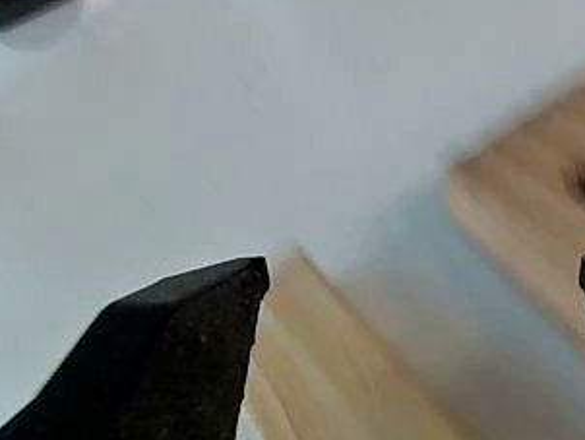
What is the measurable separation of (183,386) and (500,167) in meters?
0.12

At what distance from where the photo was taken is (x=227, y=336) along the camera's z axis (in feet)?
0.29

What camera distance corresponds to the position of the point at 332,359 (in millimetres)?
153

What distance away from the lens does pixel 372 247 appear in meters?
0.18

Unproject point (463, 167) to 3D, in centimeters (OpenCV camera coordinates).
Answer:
(5.1, -1.6, 16.9)

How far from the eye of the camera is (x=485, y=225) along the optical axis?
0.497 ft

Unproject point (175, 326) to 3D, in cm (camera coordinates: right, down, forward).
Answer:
(-1.4, 1.3, 7.5)

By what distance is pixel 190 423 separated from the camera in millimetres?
76

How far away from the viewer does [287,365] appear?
0.16m

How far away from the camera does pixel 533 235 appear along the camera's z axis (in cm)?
13.8

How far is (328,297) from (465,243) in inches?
1.68

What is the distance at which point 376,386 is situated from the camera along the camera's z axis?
13.9 centimetres

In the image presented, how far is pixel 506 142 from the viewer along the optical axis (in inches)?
6.54

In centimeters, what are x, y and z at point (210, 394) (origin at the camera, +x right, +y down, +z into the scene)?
(-1.1, 2.4, 8.3)
